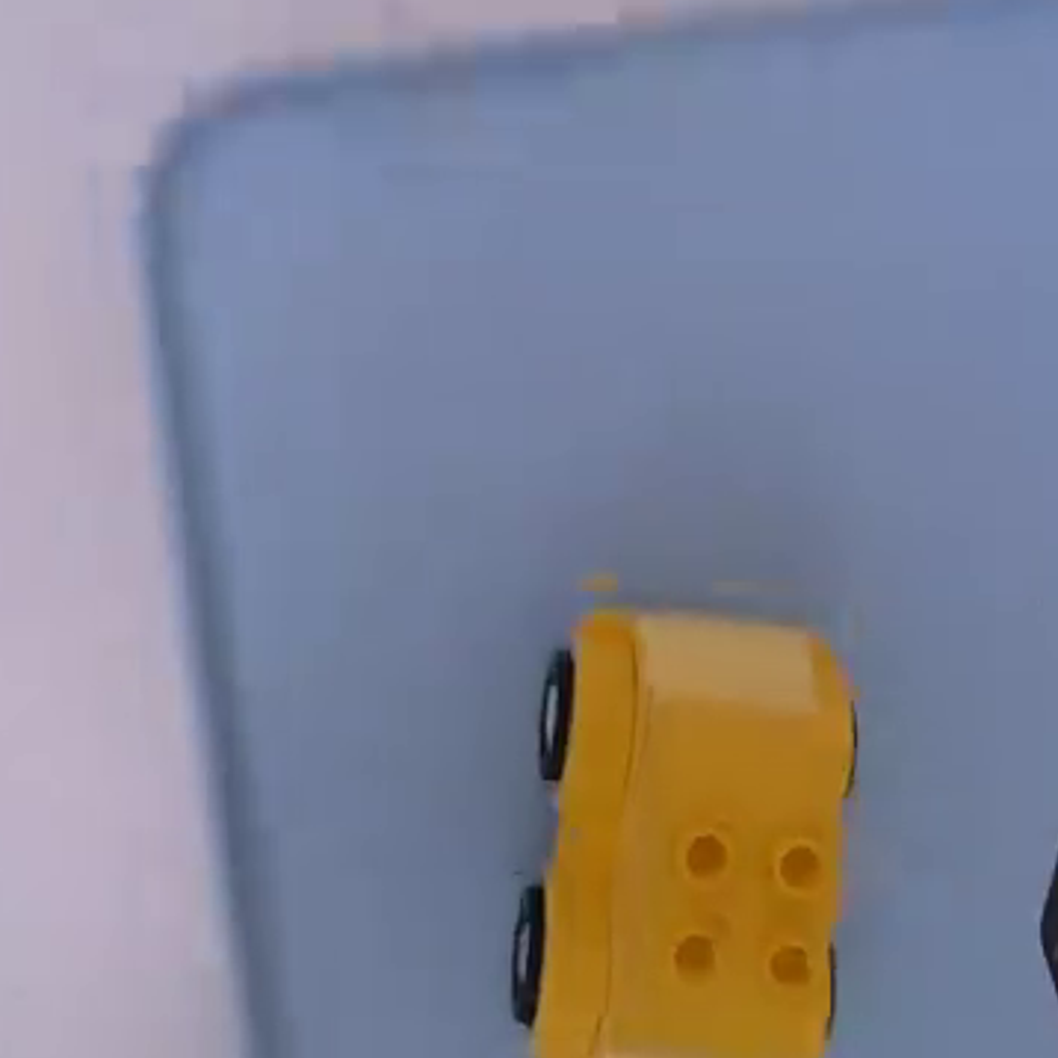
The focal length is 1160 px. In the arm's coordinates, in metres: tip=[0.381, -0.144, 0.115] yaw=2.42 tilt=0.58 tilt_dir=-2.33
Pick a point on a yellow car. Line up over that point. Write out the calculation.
Yellow car: pixel (675, 964)
Going straight down, the gripper lands at: (471, 715)
Error right in the image ≈ 0.033 m
Error up in the image ≈ -0.034 m
Image right, in the arm's axes = (cos(yaw), sin(yaw)) = (cos(2.42), sin(2.42)) = (-0.751, 0.661)
Image up, in the arm's axes = (-sin(yaw), cos(yaw)) = (-0.661, -0.751)
Move = error right × image right + error up × image up = 0.033 × (-0.751, 0.661) + (-0.034) × (-0.661, -0.751) = (-0.002, 0.047) m
Goal = tip + move = (0.381, -0.144) + (-0.002, 0.047) = (0.379, -0.097) m
Distance to move = √((-0.002)² + 0.047²) = 0.047 m
Lined up already (within 0.02 m)? 0.047 ≥ 0.02, so no
